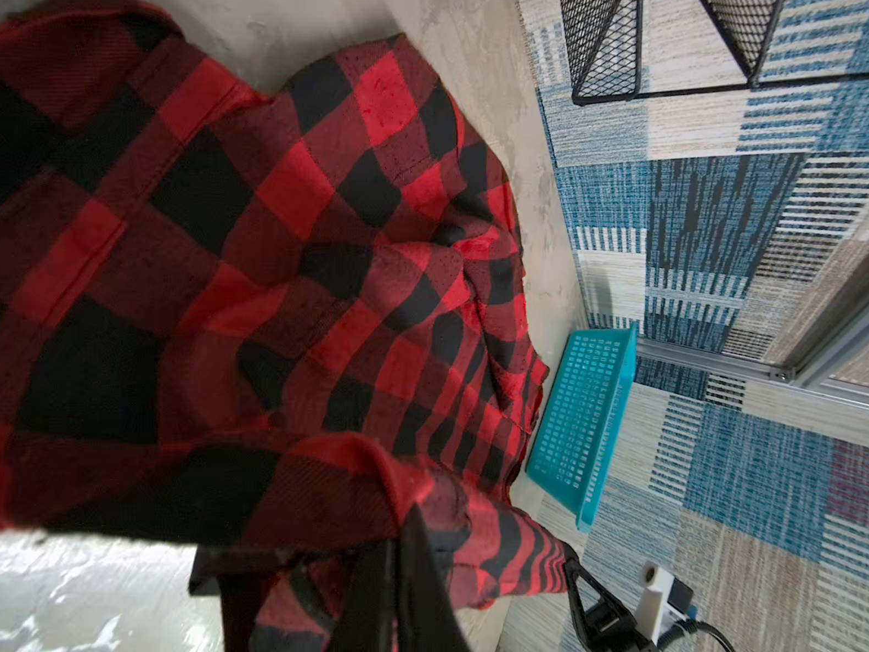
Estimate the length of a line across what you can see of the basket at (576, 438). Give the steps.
Real span ~ 30.2 cm
Edge pixels: (559, 501), (607, 329)
Span in the image = sqrt((607 - 559)**2 + (501 - 329)**2) = 179 px
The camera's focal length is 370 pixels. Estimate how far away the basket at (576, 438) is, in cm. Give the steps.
Distance from the camera = focal length * real span / span in the image = 370 * 30.2 / 179 = 62.4 cm
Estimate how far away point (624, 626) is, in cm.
45.0
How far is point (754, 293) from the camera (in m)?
0.61
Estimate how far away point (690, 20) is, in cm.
33.3
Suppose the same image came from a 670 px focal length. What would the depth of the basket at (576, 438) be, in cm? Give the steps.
Distance from the camera = focal length * real span / span in the image = 670 * 30.2 / 179 = 113.0 cm
